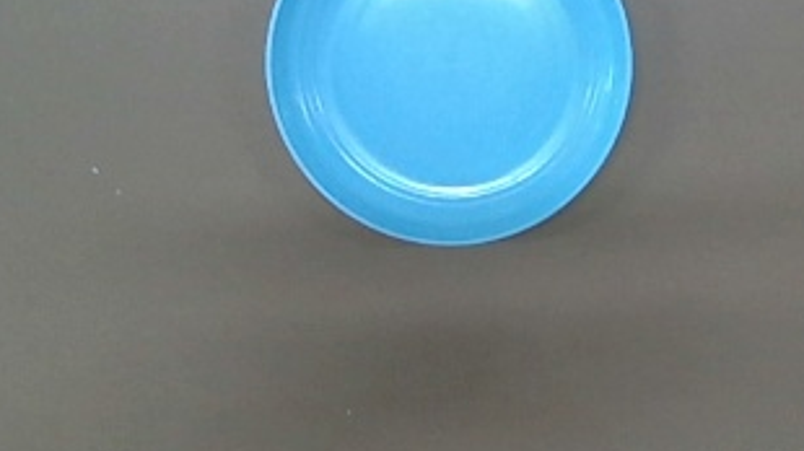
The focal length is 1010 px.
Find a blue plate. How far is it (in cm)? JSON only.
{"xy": [449, 42], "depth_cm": 55.9}
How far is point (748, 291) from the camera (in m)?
0.583
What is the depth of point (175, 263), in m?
0.575
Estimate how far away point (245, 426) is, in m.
0.586
